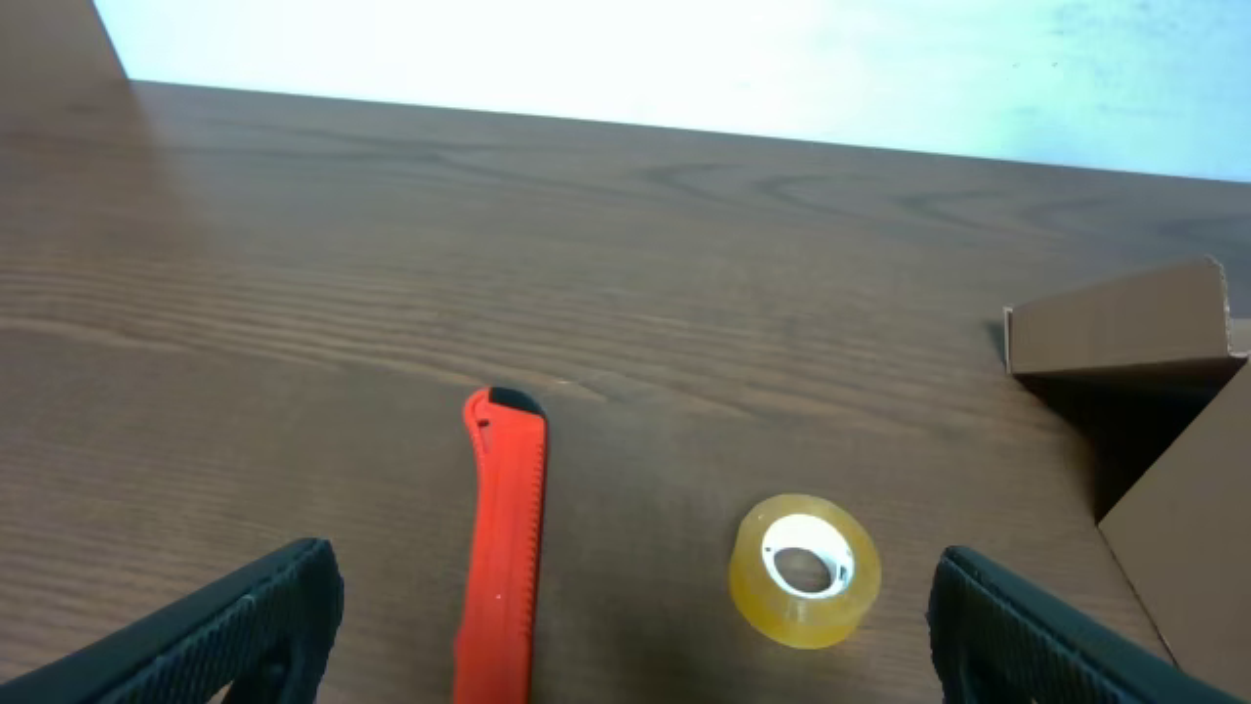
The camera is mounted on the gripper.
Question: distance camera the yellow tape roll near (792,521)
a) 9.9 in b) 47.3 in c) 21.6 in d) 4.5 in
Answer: a

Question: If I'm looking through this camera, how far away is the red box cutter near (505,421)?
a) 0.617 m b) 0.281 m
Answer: b

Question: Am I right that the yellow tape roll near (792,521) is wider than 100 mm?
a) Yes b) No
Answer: b

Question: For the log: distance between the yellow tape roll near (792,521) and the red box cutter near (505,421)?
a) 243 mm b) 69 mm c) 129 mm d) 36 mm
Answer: c

